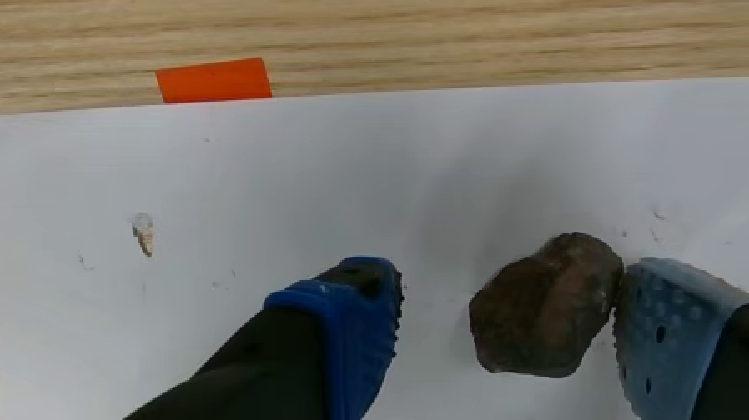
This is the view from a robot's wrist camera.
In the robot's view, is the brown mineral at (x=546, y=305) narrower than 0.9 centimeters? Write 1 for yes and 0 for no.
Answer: 0
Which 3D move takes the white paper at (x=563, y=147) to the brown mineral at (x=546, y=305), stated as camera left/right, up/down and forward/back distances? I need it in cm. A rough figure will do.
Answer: left by 0, down by 3, forward by 0
